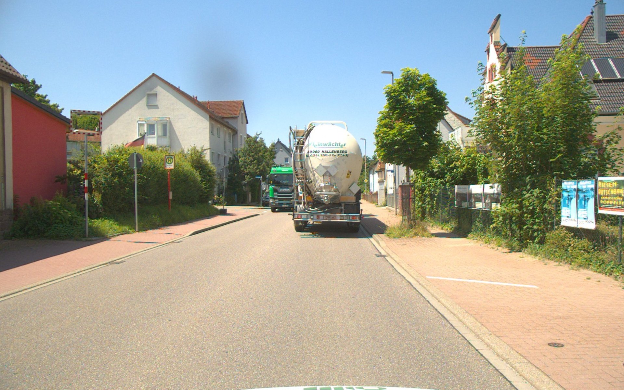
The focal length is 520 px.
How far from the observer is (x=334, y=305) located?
7.22 m

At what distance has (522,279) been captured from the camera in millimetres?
8830

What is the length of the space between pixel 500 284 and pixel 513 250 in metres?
4.40

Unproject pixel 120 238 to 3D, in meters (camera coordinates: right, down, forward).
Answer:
(-6.52, 1.48, 17.42)

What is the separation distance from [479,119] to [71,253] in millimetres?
10559

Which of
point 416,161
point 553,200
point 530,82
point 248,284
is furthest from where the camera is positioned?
point 416,161

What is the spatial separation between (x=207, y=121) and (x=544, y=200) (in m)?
42.7

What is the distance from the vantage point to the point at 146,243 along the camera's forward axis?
54.2ft

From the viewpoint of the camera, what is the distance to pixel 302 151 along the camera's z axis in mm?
17763

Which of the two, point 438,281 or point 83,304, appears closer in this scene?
point 83,304

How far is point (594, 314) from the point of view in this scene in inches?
249

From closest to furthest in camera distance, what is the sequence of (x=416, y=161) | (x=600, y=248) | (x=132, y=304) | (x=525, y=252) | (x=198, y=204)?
(x=132, y=304) → (x=600, y=248) → (x=525, y=252) → (x=416, y=161) → (x=198, y=204)

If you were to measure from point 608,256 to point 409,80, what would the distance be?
29.5 ft

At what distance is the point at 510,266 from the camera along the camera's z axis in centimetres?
1013

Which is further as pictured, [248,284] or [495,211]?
[495,211]

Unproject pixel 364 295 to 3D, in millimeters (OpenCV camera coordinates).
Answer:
(719, 1497, 7920)

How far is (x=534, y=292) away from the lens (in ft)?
25.5

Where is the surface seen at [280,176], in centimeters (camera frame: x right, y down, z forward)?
(-293, -115, 4206)

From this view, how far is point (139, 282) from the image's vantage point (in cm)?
930

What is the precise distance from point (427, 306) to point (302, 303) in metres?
1.74

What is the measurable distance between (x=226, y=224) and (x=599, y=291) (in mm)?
20470

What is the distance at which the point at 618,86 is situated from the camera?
1255 inches
